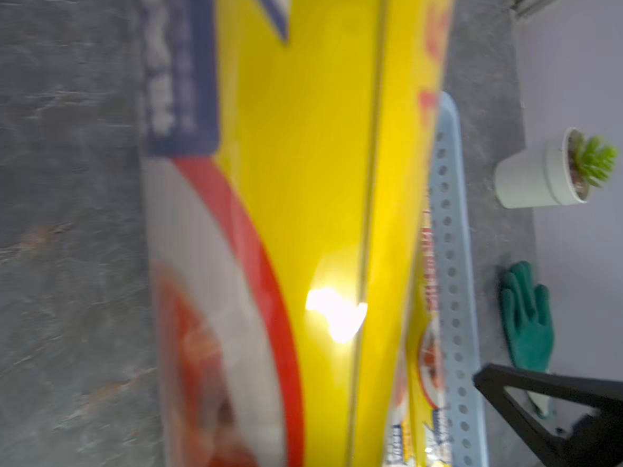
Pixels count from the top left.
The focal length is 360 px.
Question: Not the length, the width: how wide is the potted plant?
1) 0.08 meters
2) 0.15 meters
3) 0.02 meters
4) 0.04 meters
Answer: 1

